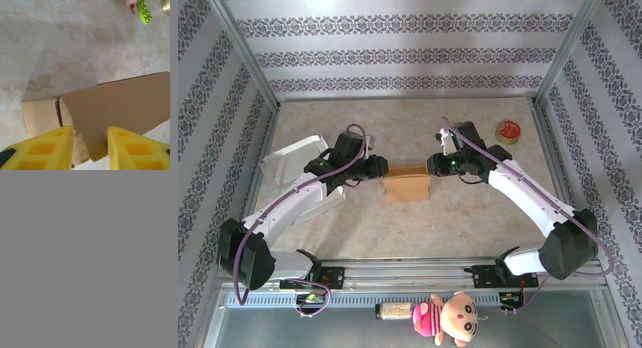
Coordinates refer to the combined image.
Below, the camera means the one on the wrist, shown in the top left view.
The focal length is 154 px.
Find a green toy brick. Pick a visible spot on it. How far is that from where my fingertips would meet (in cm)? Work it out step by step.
Where the fingertips would meet: at (90, 133), depth ~ 9.4 cm
Green toy brick: at (144, 11), depth ~ 41.7 cm
Forward = object depth - fingertip depth = 41.7 - 9.4 = 32.3 cm
Right of the fingertips ~ 15.1 cm
Down from the fingertips ~ -21.3 cm
Distance = sqrt(forward**2 + right**2 + down**2) = sqrt(32.3**2 + 15.1**2 + (-21.3)**2) = 41.5 cm
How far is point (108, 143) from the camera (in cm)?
8.9
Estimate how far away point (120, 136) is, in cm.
7.6
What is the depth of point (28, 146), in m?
0.067
